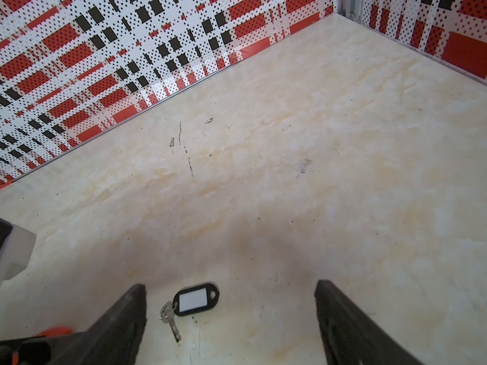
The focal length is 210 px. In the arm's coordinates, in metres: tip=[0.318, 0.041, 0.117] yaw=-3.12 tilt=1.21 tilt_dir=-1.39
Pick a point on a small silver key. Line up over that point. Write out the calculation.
Small silver key: pixel (166, 315)
Spot straight below the gripper: (276, 331)
Gap right in the image ≈ -0.108 m
Gap up in the image ≈ 0.017 m
Image right, in the arm's axes = (cos(yaw), sin(yaw)) = (cos(-3.12), sin(-3.12)) = (-1.000, -0.022)
Image up, in the arm's axes = (-sin(yaw), cos(yaw)) = (0.022, -1.000)
Move = gap right × image right + gap up × image up = -0.108 × (-1.000, -0.022) + 0.017 × (0.022, -1.000) = (0.108, -0.015) m
Goal = tip + move = (0.318, 0.041) + (0.108, -0.015) = (0.426, 0.026) m
Distance to move = √(0.108² + (-0.015)²) = 0.109 m
Lined up before moving (within 0.02 m)? 0.109 ≥ 0.02, so no
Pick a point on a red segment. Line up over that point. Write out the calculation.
Red segment: pixel (471, 54)
Spot straight below the gripper: (276, 331)
Gap right in the image ≈ 0.303 m
Gap up in the image ≈ 0.277 m
Image right, in the arm's axes = (cos(yaw), sin(yaw)) = (cos(-3.12), sin(-3.12)) = (-1.000, -0.022)
Image up, in the arm's axes = (-sin(yaw), cos(yaw)) = (0.022, -1.000)
Move = gap right × image right + gap up × image up = 0.303 × (-1.000, -0.022) + 0.277 × (0.022, -1.000) = (-0.297, -0.284) m
Goal = tip + move = (0.318, 0.041) + (-0.297, -0.284) = (0.021, -0.243) m
Distance to move = √((-0.297)² + (-0.284)²) = 0.411 m
Lined up before moving (within 0.02 m)? 0.411 ≥ 0.02, so no
